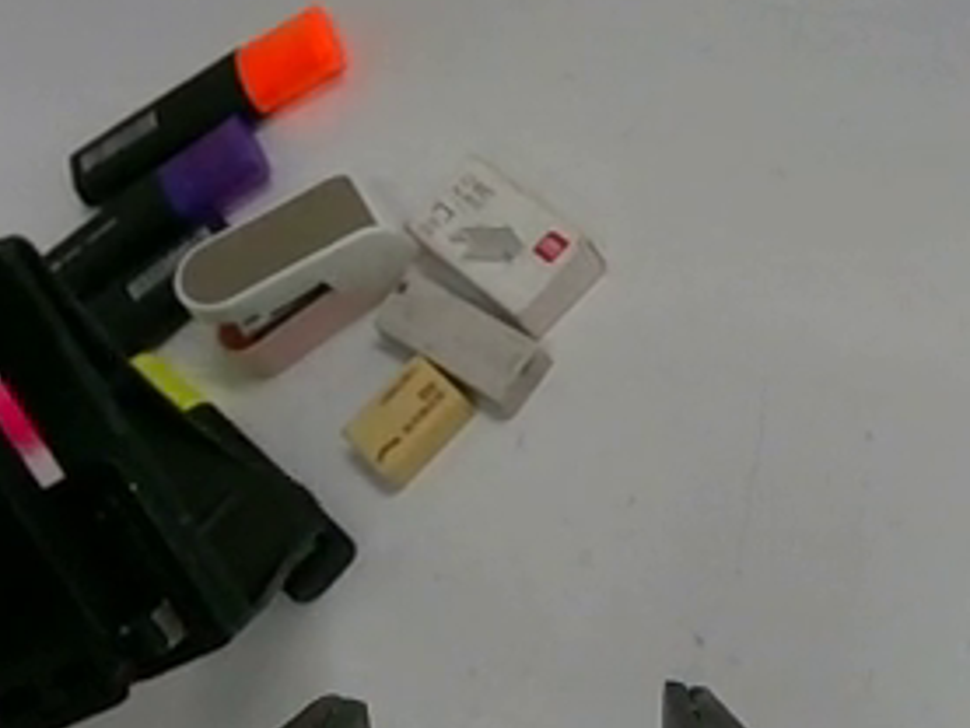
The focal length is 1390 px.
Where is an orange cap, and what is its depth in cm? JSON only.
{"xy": [288, 61], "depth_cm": 45.0}
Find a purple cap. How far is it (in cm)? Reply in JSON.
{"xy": [225, 166], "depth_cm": 44.6}
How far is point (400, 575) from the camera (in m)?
0.388
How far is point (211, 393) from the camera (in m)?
0.435
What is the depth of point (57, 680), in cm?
30.6
